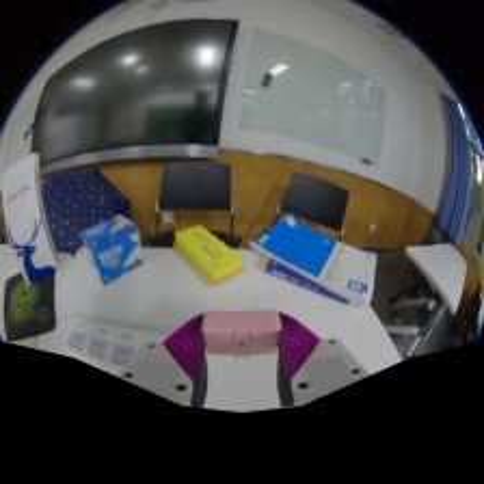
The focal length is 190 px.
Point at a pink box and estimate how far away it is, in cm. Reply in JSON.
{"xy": [234, 333], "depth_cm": 12.3}
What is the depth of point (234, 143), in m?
1.235
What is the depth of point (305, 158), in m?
1.393
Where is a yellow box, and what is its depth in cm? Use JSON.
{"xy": [208, 256], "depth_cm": 36.6}
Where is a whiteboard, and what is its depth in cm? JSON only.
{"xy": [320, 100], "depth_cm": 108.3}
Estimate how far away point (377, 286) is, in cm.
162.9
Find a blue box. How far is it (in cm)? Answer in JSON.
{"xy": [113, 245], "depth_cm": 28.9}
